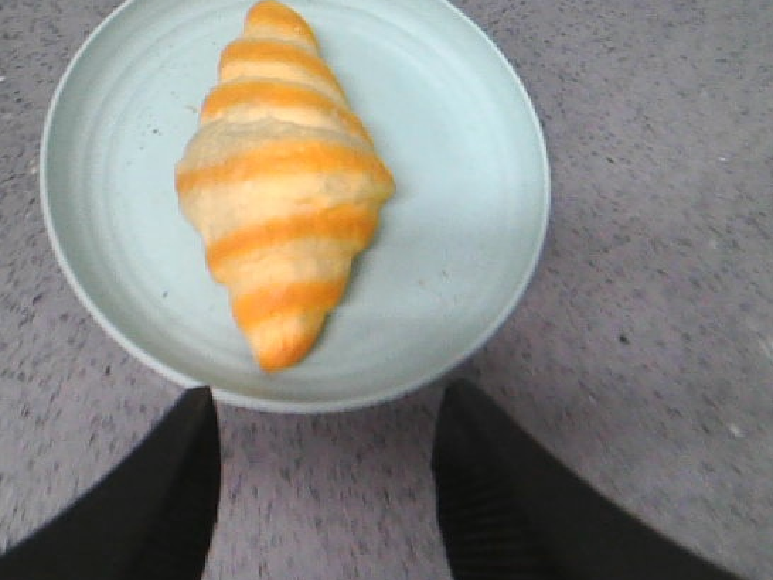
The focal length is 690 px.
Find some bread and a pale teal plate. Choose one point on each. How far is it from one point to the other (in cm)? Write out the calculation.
Bread: at (279, 183), depth ≈ 25.0 cm
Pale teal plate: at (469, 177), depth ≈ 30.6 cm
Gap across the image ≈ 8.0 cm
Depth gap = 30.6 - 25.0 = 5.6 cm
Distance = sqrt(gap across the image^2 + depth gap^2) = sqrt(8.0^2 + 5.6^2) = 9.8 cm
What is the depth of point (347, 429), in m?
0.267
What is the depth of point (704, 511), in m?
0.273
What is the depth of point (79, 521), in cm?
7.5
